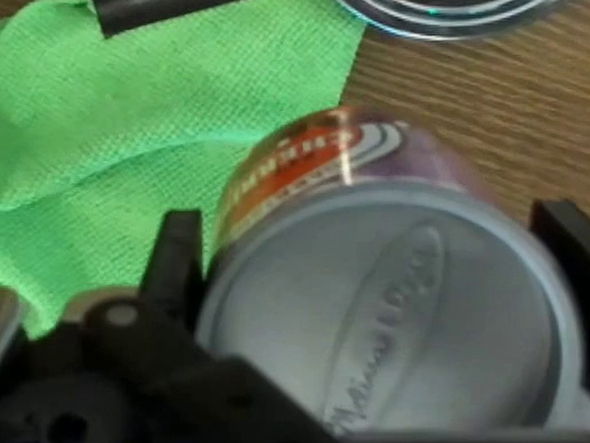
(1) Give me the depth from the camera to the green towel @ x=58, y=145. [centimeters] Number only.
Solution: 25.9
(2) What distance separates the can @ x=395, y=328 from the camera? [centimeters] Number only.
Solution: 14.5
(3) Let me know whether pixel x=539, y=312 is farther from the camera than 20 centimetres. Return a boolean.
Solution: False
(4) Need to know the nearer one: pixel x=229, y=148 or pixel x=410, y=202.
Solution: pixel x=410, y=202
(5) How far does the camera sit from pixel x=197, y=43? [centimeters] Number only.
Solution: 26.0
